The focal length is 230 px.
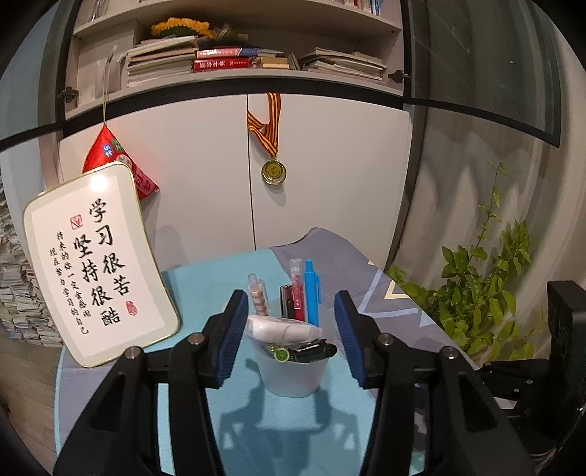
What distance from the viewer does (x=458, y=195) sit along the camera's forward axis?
0.574m

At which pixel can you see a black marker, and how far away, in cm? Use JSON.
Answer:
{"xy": [311, 352], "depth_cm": 14.0}

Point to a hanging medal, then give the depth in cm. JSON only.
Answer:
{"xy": [273, 170], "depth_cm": 53.3}

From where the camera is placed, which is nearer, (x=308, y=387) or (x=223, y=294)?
(x=308, y=387)

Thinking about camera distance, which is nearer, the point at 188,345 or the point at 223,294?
the point at 188,345

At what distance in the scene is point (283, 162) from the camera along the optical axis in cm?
54.7

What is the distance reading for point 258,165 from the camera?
530mm

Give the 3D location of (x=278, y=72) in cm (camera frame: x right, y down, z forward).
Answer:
(-3.7, -40.8, 43.9)

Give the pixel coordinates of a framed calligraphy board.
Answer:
[95,264]

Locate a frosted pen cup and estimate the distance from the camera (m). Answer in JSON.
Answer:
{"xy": [293, 374], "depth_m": 0.160}

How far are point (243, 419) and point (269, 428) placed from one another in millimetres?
30

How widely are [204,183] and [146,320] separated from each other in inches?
14.25

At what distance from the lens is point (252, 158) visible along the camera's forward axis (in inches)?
20.30

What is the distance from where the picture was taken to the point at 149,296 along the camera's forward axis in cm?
23.9

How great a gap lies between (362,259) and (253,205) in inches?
12.29

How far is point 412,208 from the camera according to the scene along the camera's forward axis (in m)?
0.808

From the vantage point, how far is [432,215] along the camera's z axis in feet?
2.395

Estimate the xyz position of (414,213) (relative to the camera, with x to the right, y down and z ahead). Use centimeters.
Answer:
(48.5, -10.3, 80.5)

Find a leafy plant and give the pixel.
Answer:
(483,293)

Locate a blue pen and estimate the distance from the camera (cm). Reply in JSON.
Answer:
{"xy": [311, 293], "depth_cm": 19.6}

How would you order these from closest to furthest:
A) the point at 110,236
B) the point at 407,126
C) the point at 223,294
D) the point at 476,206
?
the point at 110,236 → the point at 223,294 → the point at 476,206 → the point at 407,126

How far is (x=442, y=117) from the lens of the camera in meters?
0.550

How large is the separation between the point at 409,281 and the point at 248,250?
72.2 cm
